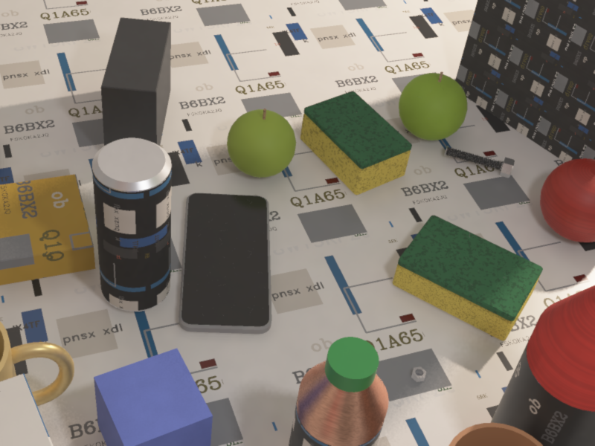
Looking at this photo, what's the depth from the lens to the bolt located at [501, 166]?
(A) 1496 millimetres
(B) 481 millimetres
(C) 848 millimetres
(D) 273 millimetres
(C) 848 millimetres

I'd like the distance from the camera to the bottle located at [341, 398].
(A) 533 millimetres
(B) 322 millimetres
(A) 533 millimetres

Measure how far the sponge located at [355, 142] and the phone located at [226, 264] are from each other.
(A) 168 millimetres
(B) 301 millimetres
(A) 168 millimetres

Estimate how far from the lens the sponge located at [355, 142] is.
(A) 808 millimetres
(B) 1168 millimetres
(A) 808 millimetres

